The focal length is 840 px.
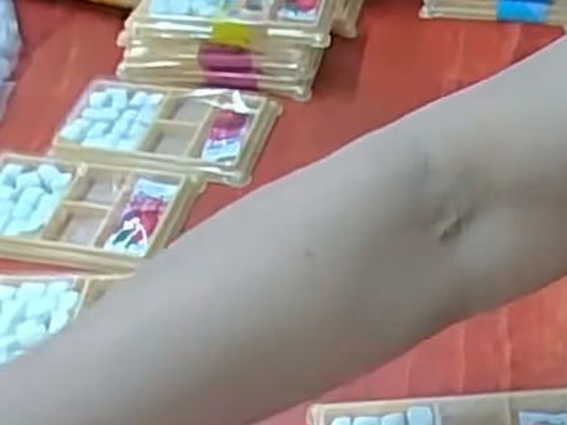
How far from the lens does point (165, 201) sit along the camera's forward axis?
0.539 meters

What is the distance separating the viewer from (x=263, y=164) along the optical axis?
1.823ft

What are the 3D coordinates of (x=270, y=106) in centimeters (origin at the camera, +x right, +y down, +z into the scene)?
(-0.7, -7.3, 58.8)

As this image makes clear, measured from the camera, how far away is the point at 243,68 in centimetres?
60.5

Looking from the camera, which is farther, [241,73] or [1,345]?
[241,73]

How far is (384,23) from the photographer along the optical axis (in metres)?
0.639

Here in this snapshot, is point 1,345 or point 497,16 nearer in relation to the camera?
point 1,345

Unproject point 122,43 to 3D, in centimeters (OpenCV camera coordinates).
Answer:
(-11.0, -12.0, 62.0)

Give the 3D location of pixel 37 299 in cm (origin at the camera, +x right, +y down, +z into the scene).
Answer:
(-13.1, 4.7, 49.2)

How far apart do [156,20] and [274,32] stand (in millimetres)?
84

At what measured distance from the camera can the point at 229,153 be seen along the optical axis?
1.826 ft

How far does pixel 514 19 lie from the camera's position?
638 mm

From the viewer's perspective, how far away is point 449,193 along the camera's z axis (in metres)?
0.300

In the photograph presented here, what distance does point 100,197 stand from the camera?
1.856ft

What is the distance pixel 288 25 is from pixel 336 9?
7.1 cm

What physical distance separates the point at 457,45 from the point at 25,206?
0.324m

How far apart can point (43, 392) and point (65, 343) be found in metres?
0.017

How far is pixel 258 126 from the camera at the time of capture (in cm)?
57.7

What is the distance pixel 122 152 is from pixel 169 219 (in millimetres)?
73

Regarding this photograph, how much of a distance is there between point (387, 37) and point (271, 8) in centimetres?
9.7
